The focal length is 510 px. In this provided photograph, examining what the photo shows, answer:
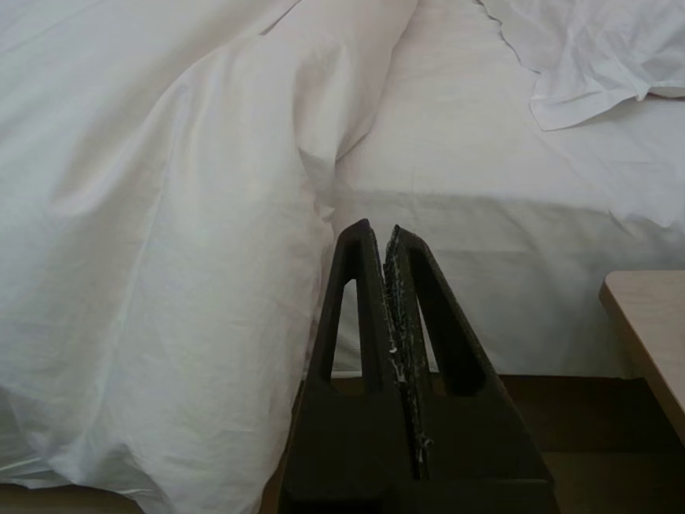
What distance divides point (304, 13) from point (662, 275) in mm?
443

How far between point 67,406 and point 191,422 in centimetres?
11.3

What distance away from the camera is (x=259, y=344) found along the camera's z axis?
1.308 ft

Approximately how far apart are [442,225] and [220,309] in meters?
0.232

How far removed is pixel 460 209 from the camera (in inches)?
19.29

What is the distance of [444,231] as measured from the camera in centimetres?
50.0

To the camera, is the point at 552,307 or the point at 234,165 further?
the point at 552,307

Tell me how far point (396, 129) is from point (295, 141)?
0.496 ft

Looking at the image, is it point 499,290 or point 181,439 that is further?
point 499,290

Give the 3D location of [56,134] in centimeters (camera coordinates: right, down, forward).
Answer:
(-22.8, -9.8, 40.7)

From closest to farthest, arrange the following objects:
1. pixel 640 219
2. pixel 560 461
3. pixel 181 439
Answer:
pixel 181 439
pixel 640 219
pixel 560 461

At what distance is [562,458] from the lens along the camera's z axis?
2.782ft

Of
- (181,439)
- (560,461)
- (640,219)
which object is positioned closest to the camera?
(181,439)

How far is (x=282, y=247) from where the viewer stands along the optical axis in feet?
1.335

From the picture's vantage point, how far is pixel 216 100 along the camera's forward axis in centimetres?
45.4

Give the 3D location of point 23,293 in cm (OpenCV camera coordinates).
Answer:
(-24.1, 2.8, 38.3)

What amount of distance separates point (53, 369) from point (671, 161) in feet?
1.949

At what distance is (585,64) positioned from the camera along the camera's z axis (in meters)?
0.542

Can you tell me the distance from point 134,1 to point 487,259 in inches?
16.89

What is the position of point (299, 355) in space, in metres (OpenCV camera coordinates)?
(-0.035, 0.082, 0.420)

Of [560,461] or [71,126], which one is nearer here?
[71,126]

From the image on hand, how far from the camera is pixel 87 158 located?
406mm

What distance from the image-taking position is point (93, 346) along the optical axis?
0.410 m
